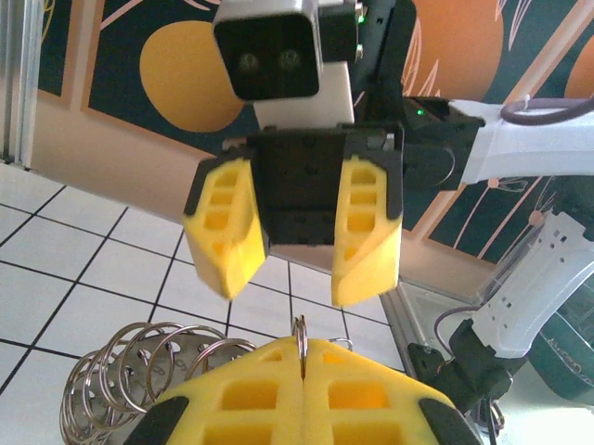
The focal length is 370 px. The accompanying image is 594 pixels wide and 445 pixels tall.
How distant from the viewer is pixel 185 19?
556mm

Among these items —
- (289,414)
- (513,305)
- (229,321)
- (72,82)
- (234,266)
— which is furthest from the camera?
(72,82)

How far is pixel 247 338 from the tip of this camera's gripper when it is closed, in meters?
0.435

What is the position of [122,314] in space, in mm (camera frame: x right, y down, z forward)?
(-213, 112, 451)

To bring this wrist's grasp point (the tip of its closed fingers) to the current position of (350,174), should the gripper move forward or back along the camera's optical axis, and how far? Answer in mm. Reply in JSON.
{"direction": "forward", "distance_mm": 65}

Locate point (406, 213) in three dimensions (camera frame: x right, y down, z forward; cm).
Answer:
(23.1, -2.3, 76.3)

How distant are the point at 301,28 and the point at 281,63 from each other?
0.059 ft

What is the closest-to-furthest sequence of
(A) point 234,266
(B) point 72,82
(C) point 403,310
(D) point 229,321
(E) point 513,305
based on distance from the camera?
(A) point 234,266, (E) point 513,305, (D) point 229,321, (B) point 72,82, (C) point 403,310

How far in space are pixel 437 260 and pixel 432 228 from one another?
0.092 meters

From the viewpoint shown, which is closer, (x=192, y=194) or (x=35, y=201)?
(x=192, y=194)

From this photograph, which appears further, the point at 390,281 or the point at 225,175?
the point at 225,175

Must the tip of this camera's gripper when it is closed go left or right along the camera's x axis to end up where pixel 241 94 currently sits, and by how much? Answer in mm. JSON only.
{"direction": "left", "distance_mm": 27}

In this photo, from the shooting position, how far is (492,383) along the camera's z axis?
48.8cm

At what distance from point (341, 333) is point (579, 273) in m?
0.333

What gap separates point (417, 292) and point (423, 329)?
0.400 ft

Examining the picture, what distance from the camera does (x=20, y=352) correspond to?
365 mm

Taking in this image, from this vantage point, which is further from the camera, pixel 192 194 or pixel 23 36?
pixel 23 36

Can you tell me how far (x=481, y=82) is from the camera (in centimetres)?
62.7

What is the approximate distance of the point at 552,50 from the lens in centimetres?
60.5

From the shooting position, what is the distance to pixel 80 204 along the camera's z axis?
57.4 centimetres

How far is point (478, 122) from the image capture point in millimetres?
274

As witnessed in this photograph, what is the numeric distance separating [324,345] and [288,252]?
643 millimetres

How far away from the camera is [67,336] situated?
1.309 feet

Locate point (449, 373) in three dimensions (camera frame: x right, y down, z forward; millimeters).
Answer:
(227, 219, 536)

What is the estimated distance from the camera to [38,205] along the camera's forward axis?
0.536 metres

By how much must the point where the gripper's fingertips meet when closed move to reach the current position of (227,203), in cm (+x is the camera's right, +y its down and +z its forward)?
(-3.2, -4.4, 7.2)

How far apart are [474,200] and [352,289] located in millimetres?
716
